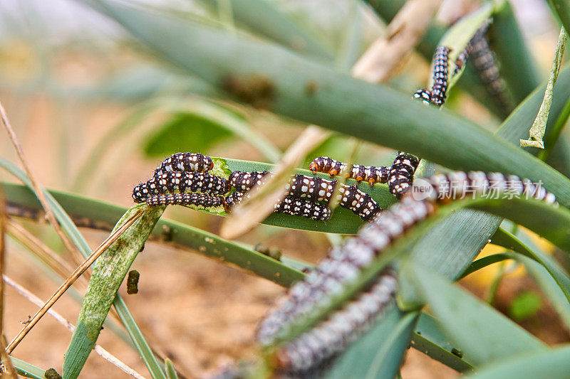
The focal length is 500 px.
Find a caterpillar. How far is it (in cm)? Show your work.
Pixel: (370, 248)
Opposite edges: (259, 340), (501, 173)
Size in pixels = √((501 - 259)² + (340 - 173)²) = 294 px
True size ≈ 4.5 cm
Distance = focal length · true size / size in pixels = 500 · 4.5 / 294 = 7.7 cm
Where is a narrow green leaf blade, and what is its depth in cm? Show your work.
Pixel: (472, 321)
Opposite edges: (406, 268), (539, 350)
Size in pixels = √((539 - 406)² + (350 - 268)²) = 156 px
True size ≈ 2.3 cm
Distance = focal length · true size / size in pixels = 500 · 2.3 / 156 = 7.4 cm
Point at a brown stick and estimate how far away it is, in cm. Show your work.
Pixel: (72, 280)
Opposite edges: (6, 350), (137, 212)
Size in pixels = √((137 - 6)² + (350 - 212)²) = 190 px
True size ≈ 4.2 cm
Distance = focal length · true size / size in pixels = 500 · 4.2 / 190 = 11.1 cm
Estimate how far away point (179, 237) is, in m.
0.137
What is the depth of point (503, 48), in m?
0.156
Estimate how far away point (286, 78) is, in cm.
6.4
